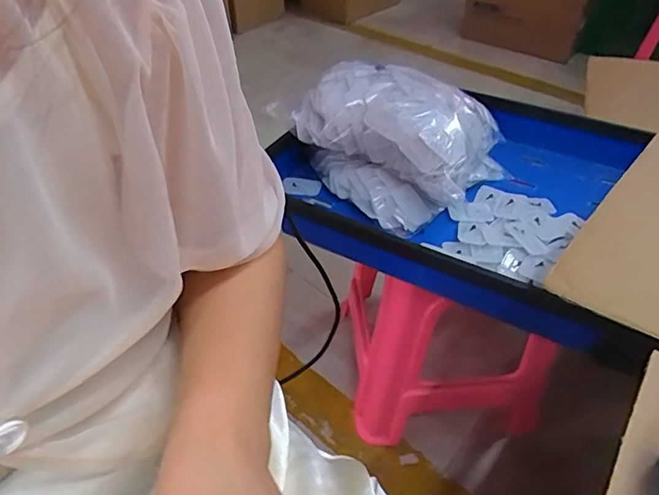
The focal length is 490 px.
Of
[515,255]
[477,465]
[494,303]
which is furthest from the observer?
[477,465]

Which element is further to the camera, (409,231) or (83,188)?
(409,231)

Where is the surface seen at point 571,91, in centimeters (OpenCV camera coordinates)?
(102.6, -65.9, 206.6)

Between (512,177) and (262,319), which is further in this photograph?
(512,177)

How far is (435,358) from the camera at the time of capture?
129.3 cm

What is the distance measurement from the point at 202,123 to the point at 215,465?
14.9 cm

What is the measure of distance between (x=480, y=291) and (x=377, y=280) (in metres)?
0.589

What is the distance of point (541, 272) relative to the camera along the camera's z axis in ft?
2.259

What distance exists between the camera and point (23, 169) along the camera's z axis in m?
0.172

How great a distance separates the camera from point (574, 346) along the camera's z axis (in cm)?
55.2

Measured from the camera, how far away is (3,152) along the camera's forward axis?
0.167 m

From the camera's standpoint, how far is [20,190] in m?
0.173

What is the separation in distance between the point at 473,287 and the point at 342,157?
319 mm

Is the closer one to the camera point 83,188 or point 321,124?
point 83,188

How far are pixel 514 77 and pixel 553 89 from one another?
0.255m

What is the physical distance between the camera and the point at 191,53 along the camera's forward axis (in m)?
0.209

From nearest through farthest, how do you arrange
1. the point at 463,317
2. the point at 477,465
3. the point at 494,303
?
the point at 494,303, the point at 477,465, the point at 463,317

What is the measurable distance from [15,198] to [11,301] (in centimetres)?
3.8

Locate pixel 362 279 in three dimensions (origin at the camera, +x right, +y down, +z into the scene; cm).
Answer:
(7.9, 7.6, 115.0)

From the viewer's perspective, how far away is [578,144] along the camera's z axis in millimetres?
875

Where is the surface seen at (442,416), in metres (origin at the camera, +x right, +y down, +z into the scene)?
(0.246, 0.365, 1.057)

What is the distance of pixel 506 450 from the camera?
987 millimetres

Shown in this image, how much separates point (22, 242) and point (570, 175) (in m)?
0.900
